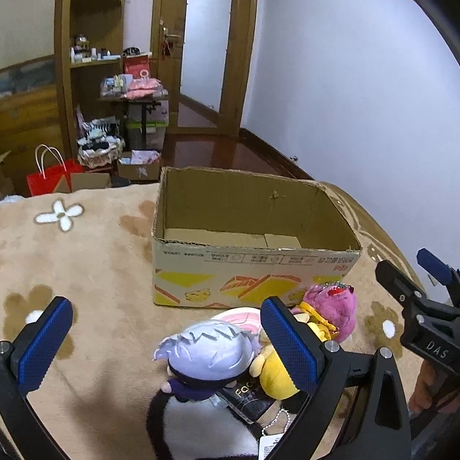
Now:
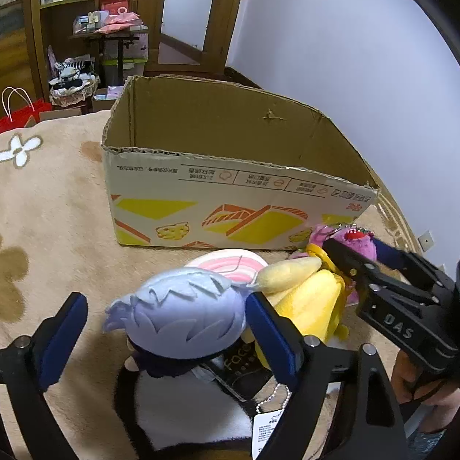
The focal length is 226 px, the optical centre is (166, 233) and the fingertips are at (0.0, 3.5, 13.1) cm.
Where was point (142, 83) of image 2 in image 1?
[173, 176]
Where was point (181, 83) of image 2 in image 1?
[204, 174]
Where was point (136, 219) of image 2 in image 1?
[171, 286]
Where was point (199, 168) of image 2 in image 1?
[218, 253]
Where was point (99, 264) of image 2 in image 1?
[138, 317]
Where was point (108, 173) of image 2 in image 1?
[156, 255]
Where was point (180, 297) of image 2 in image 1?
[208, 337]
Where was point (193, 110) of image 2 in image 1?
[213, 196]
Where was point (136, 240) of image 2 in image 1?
[169, 301]
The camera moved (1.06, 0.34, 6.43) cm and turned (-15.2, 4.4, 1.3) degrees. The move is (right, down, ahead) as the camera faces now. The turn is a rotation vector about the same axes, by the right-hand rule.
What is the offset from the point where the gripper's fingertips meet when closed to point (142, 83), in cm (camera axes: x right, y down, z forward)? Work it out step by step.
Same point in image 1: (173, 176)
Lens distortion: too large to triangulate
Depth ≈ 19.8 cm
Right of the camera ≈ -2.6 cm
Down from the camera ≈ -15.7 cm
From the fingertips = (right, down, depth) − fingertips = (-2.6, -15.7, 19.8) − (0.0, 3.5, 13.1) = (-2.6, -19.2, 6.7) cm
Between the fingers? no
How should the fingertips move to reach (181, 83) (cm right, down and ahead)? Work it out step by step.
Same point in image 1: (204, 174)
Lens distortion: too large to triangulate
Depth ≈ 19.8 cm
Right of the camera ≈ 1.5 cm
Down from the camera ≈ -15.8 cm
From the fingertips = (right, down, depth) − fingertips = (1.5, -15.8, 19.8) − (0.0, 3.5, 13.1) = (1.5, -19.3, 6.7) cm
Between the fingers? no
